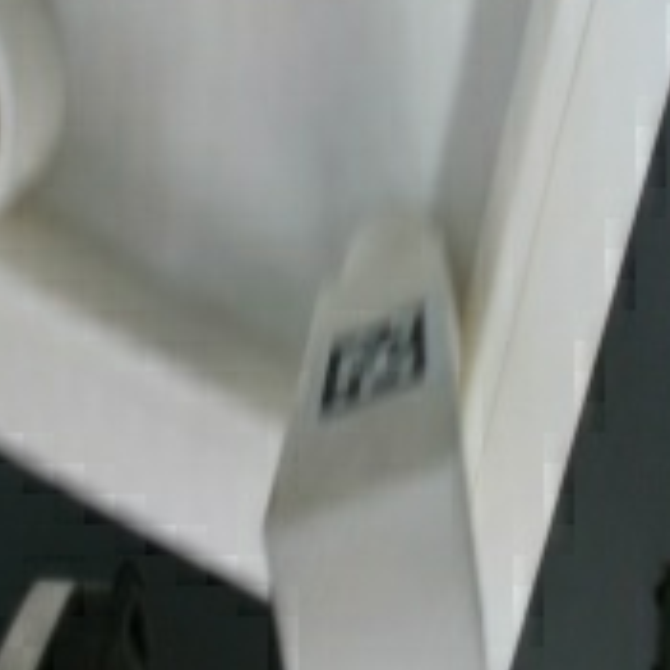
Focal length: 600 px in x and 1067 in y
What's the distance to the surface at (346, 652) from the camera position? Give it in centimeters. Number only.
9.9

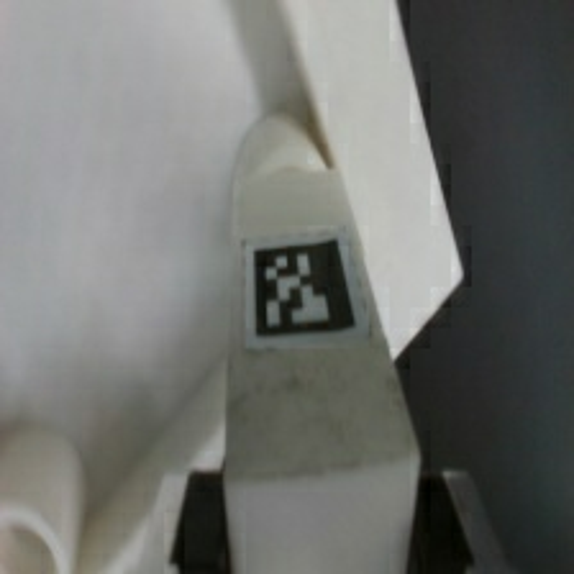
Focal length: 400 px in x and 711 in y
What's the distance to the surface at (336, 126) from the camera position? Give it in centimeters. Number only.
12.2

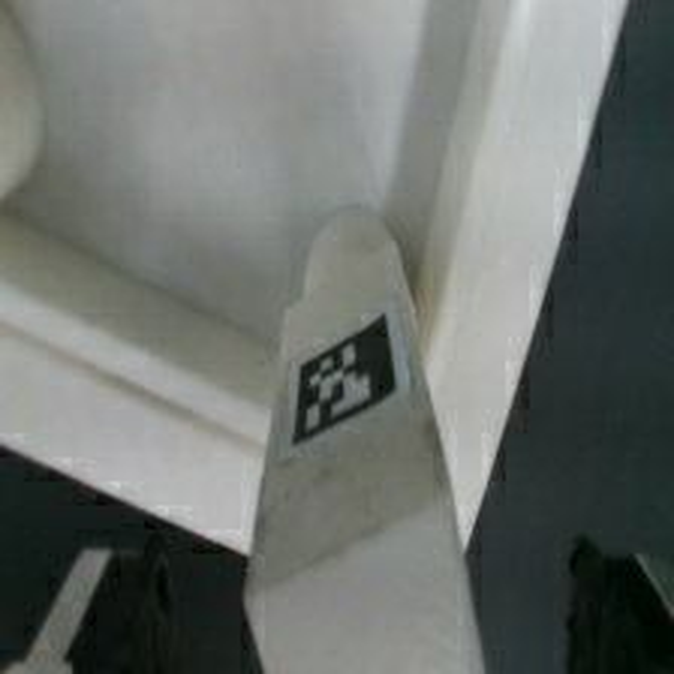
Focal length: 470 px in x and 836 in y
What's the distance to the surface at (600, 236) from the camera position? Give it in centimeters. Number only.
15.8

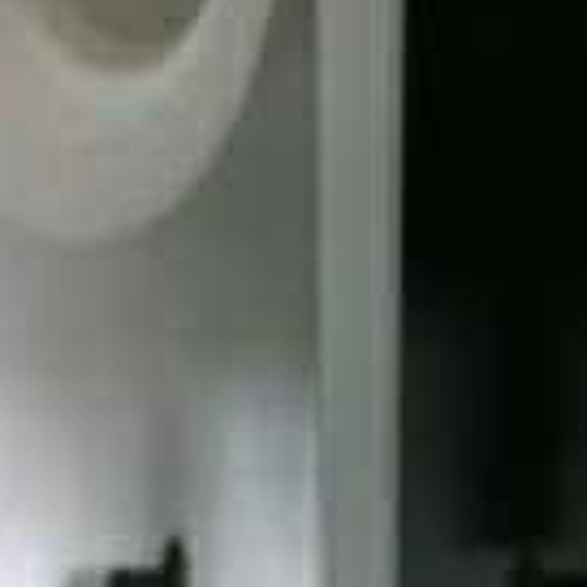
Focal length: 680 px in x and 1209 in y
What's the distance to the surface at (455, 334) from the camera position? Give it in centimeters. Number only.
8.9

